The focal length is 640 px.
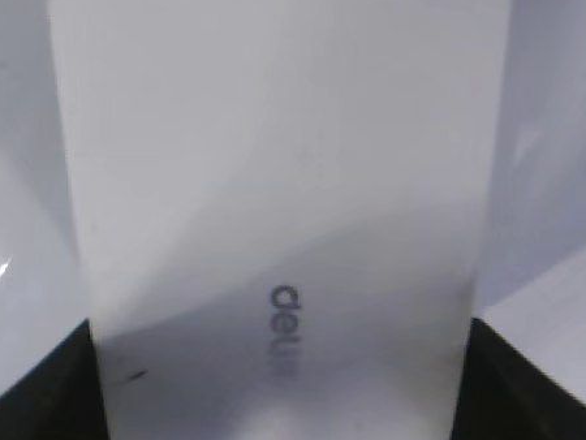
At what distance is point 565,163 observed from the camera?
13.2cm

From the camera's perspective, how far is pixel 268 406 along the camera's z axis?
10.6cm

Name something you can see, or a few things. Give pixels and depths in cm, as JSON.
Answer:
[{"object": "eraser", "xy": [278, 192], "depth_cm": 9.0}]

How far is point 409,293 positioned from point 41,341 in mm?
97

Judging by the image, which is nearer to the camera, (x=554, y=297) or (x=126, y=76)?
(x=126, y=76)

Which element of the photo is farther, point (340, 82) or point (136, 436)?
point (136, 436)

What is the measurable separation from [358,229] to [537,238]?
0.209 ft

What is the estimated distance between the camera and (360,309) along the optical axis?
0.323ft

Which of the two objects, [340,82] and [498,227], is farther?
[498,227]

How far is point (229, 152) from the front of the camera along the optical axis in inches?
3.46

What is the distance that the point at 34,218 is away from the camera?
0.450 feet

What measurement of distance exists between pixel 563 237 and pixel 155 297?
9.0 centimetres

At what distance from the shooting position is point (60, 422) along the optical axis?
0.279ft

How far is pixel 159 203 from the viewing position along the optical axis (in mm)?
90

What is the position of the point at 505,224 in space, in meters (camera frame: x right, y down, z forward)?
(0.046, 0.001, 0.138)

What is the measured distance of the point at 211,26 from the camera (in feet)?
0.268

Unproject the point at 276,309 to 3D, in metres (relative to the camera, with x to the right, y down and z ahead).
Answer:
(-0.002, 0.014, 0.098)

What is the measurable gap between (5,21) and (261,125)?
0.207 ft
